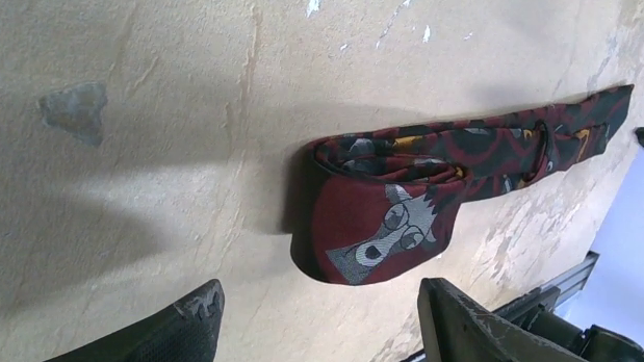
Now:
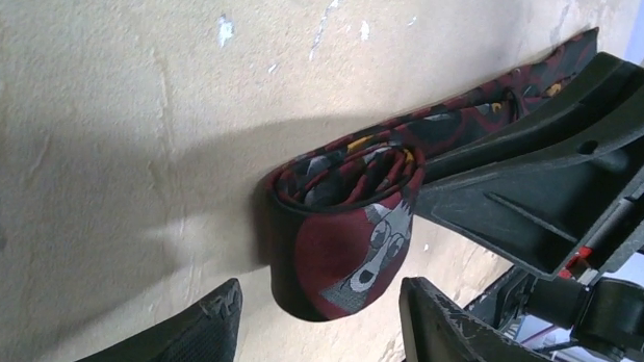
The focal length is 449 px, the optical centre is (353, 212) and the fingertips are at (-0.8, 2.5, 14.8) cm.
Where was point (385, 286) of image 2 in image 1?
[393, 274]
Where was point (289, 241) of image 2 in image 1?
[312, 197]
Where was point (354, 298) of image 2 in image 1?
[356, 269]
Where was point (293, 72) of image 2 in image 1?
[360, 55]
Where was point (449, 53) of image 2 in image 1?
[495, 74]
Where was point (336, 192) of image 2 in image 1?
[374, 171]
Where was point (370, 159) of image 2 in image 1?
[421, 163]
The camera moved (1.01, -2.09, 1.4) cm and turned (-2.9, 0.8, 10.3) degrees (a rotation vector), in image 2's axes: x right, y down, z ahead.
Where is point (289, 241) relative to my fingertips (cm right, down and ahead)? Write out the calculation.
Match in image 1: (312, 197)
Lens distortion: small
With the camera's turn undone = (312, 197) rotated by (2.9, -0.8, -10.3) degrees = (302, 182)
Shift in y = 182 − 241 = -59 px
Pixels from centre = 182 − 212 = -30 px
Depth = (focal length × move down − pixels from centre × move ahead) / shift = (449 × (-2.09) − (-30) × 1.4) / (-59) = (-938.41 − (-42)) / (-59) = -896.41 / (-59) = 15.2 cm
Right of the camera = (x − centre x) × depth / focal length = (289 − 353) × 15.2 / 449 = -2.2 cm
Down from the camera = (y − centre y) × depth / focal length = (241 − 212) × 15.2 / 449 = 1.0 cm
From the fingertips = (right, down, depth) − fingertips = (-2.2, 1.0, 15.2) − (-0.8, 2.5, 14.8) = (-1.4, -1.5, 0.4) cm
If I closed now, would that point be between the fingertips? maybe
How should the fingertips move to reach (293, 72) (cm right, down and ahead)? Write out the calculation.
Match in image 1: (360, 55)
Lens distortion: small
With the camera's turn undone = (360, 55) rotated by (2.9, -0.8, -10.3) degrees = (323, 31)
Shift in y = 31 − 72 = -41 px
Pixels from centre = 31 − 212 = -181 px
Depth = (focal length × move down − pixels from centre × move ahead) / shift = (449 × (-2.09) − (-181) × 1.4) / (-41) = (-938.41 − (-253.4)) / (-41) = -685.01 / (-41) = 16.7 cm
Right of the camera = (x − centre x) × depth / focal length = (293 − 353) × 16.7 / 449 = -2.2 cm
Down from the camera = (y − centre y) × depth / focal length = (72 − 212) × 16.7 / 449 = -5.2 cm
From the fingertips = (right, down, depth) − fingertips = (-2.2, -5.2, 16.7) − (-0.8, 2.5, 14.8) = (-1.4, -7.7, 1.9) cm
If I closed now, would that point be between the fingertips? no
